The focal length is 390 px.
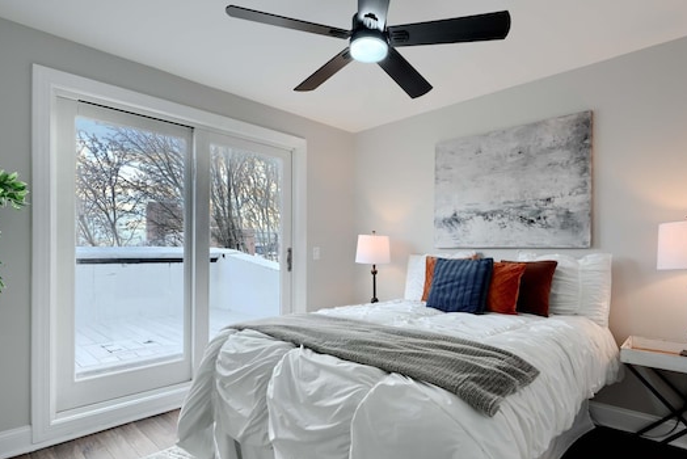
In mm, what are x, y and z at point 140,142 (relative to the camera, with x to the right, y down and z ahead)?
(-1473, -631, 2970)

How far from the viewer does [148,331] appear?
297 cm

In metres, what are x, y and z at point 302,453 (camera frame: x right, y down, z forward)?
(-0.14, 0.76, 1.29)

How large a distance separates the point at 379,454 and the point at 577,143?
2.51 meters

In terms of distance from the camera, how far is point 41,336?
93.8 inches

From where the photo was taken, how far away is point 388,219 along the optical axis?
3903 mm

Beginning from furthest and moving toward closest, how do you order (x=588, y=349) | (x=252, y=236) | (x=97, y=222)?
(x=252, y=236), (x=97, y=222), (x=588, y=349)

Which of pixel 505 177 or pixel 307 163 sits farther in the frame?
pixel 307 163

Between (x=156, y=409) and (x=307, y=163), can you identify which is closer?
(x=156, y=409)

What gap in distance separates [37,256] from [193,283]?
1.00 m

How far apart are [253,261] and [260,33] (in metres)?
1.88

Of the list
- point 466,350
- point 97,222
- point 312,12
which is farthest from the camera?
point 97,222

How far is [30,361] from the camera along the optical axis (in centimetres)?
236

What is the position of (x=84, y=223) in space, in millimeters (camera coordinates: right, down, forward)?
(-1727, -32, 2715)

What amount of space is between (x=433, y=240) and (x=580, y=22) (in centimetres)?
191

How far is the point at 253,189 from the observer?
3581mm

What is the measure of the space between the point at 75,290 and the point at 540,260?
3133 mm

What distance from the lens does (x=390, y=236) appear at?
3.88m

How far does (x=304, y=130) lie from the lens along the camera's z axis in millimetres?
3865

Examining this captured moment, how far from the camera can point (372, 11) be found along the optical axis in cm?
169

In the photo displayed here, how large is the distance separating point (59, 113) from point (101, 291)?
1181 millimetres

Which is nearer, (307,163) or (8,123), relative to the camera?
(8,123)

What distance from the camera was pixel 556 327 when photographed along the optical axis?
1.92 meters
